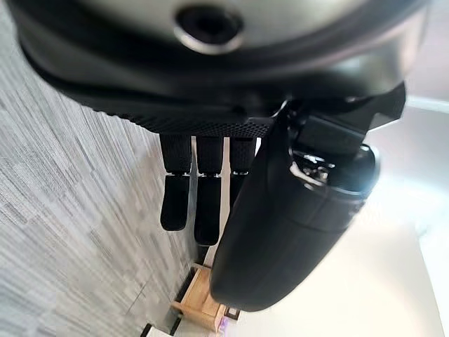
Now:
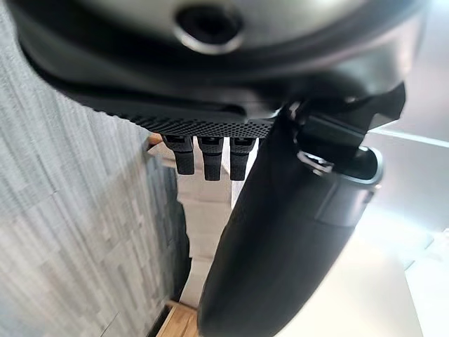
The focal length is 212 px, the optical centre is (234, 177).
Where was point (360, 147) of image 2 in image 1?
on the gripper
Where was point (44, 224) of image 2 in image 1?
[88, 198]
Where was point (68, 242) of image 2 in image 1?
[108, 213]
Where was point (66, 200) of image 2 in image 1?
[103, 177]
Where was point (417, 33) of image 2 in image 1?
on the gripper
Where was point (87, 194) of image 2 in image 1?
[119, 171]
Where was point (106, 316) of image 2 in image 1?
[143, 275]
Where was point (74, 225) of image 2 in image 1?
[112, 198]
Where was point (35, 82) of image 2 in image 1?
hidden
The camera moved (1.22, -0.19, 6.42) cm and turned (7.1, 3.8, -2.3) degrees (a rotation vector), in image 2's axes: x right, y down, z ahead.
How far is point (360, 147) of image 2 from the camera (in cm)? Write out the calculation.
Match in image 1: it moves with the camera, so can't triangulate
Depth ≈ 6.5 cm
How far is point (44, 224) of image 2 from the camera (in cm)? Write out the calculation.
Match in image 1: (88, 198)
Lens distortion: small
Corrected for the turn = (88, 198) rotated by (-7.1, -3.8, 2.3) degrees = (62, 220)
Parallax in x = 62 − 44 = 18 px
Pixels from centre = 62 − 234 = -172 px
Depth = (focal length × move right − pixels from centre × move ahead) / parallax = (212 × 1.22 − (-172) × 6.42) / 18 = (258.64 − (-1104.24)) / 18 = 1362.88 / 18 = 75.7 cm
